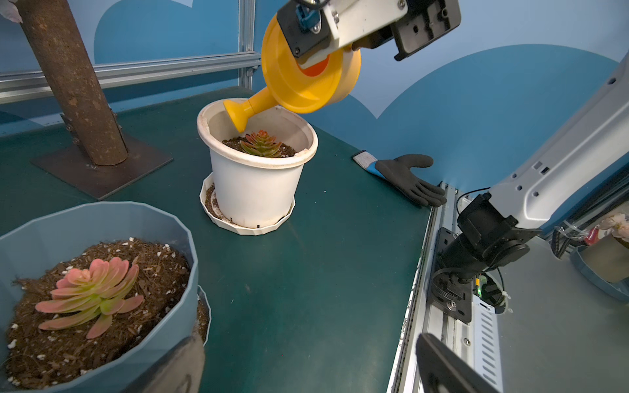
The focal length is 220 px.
- fingertip-to-blue-grey pot seen at (170, 259) lateral offset: 14 cm left.
- lateral correction for the small red-green succulent seen at (261, 144): 7 cm left.
- the pink succulent seen at (88, 292) left-right relation to gripper: Left.
- the small red-green succulent seen at (261, 144) up/down from approach axis (gripper frame): 3 cm up.
- the yellow watering can seen at (305, 84) from fingertips, gripper axes: 1 cm left; 10 cm up; 21 cm forward.
- the white pot seen at (256, 191) horizontal side vs hand: Left.
